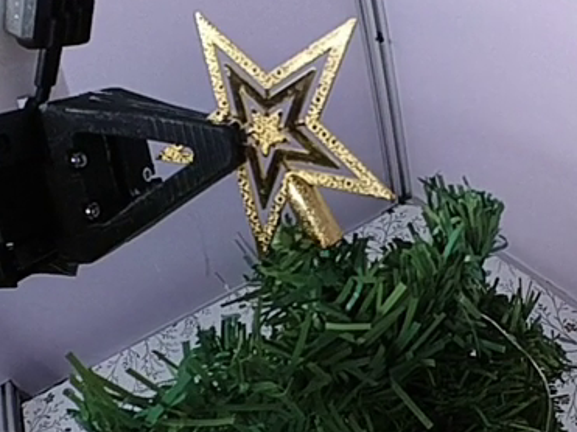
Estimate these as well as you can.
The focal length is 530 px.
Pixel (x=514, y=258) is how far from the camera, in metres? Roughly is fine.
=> About 0.70 m.
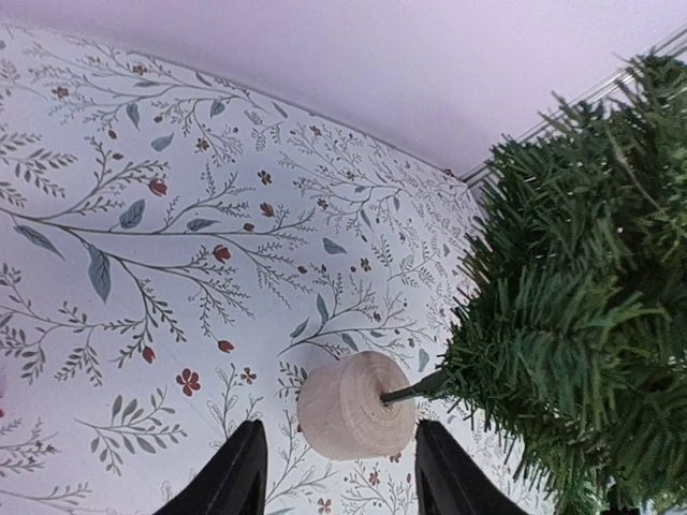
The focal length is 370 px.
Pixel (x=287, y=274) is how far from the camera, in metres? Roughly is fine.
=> About 0.31 m.
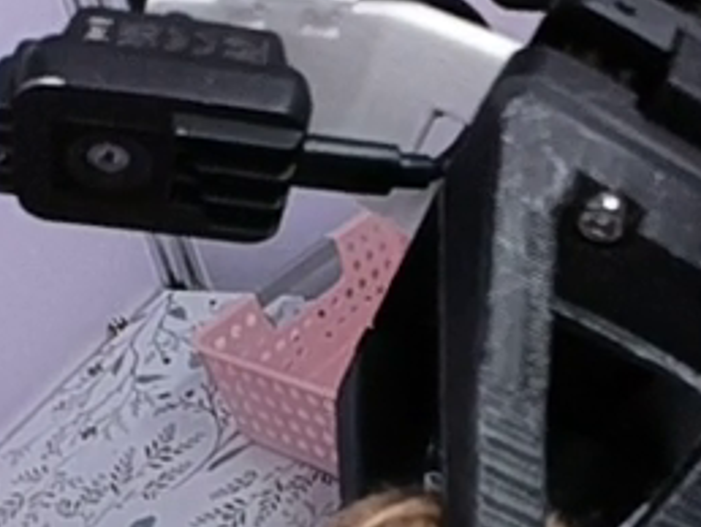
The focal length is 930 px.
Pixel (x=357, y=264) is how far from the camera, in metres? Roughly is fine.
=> About 0.69 m.
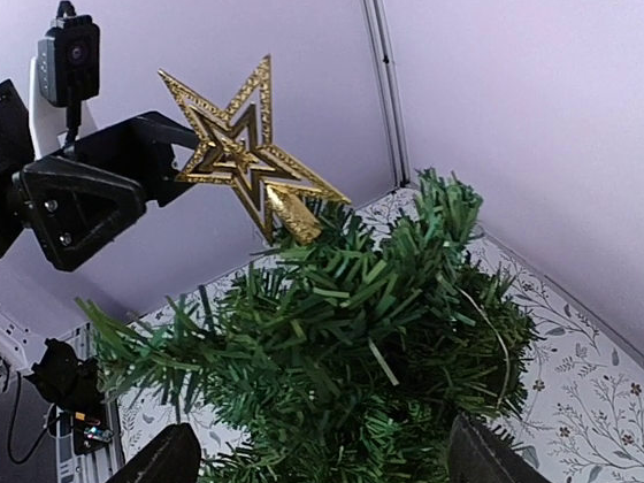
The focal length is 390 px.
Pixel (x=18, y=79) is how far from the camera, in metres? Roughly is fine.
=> About 0.45 m.
